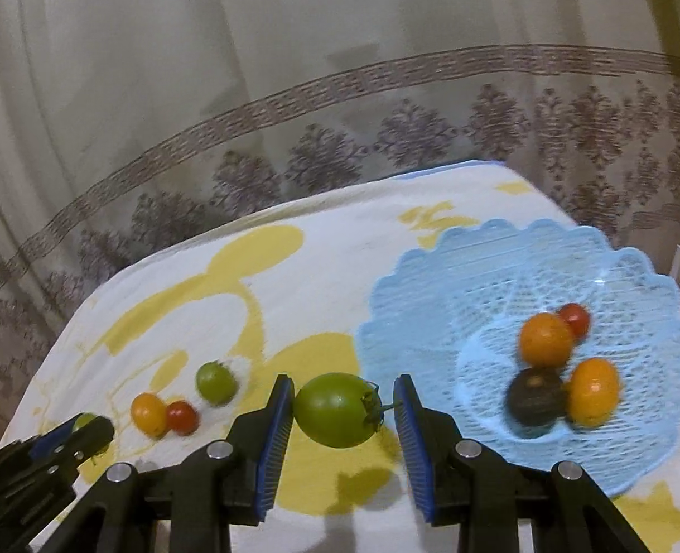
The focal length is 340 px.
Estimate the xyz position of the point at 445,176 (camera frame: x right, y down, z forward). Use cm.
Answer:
(14.5, -14.1, 44.7)

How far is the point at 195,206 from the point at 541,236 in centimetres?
55.8

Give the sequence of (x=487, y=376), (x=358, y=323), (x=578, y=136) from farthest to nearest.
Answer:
(x=578, y=136) > (x=358, y=323) > (x=487, y=376)

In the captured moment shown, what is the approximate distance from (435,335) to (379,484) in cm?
10.9

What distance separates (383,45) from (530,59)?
22.8cm

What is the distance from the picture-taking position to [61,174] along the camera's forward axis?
0.499 meters

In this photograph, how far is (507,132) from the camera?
0.522 metres

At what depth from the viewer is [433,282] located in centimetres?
24.6

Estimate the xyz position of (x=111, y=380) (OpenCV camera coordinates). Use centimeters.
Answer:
(-27.4, 11.9, 32.8)

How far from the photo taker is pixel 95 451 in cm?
15.3

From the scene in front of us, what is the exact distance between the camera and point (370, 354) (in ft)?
0.601

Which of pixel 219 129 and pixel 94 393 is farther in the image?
pixel 219 129

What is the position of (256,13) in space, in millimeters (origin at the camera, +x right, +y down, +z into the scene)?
(-128, -409, 402)

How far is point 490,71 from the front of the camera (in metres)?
0.458

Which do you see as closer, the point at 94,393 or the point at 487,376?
the point at 487,376

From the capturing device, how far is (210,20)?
15.71 inches

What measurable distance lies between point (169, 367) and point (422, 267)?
0.903 feet

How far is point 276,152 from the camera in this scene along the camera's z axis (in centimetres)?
54.8

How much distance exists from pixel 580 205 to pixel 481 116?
0.823 ft

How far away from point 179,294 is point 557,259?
0.439 metres

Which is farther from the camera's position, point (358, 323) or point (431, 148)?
point (431, 148)

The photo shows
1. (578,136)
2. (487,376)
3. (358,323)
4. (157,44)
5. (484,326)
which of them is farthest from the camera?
(578,136)

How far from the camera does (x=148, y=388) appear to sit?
0.307 metres
